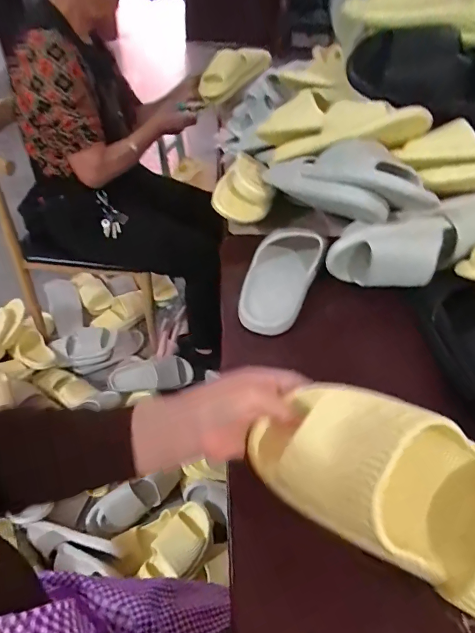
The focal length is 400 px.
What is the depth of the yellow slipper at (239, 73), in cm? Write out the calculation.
Opposite edges: (202, 101), (266, 50)
Real size across the line of sight ≈ 23.7 cm
Size in pixels = √((266 - 202)² + (101 - 50)²) = 82 px
Distance from the camera = focal length × real size / size in pixels = 400 × 23.7 / 82 = 115.6 cm
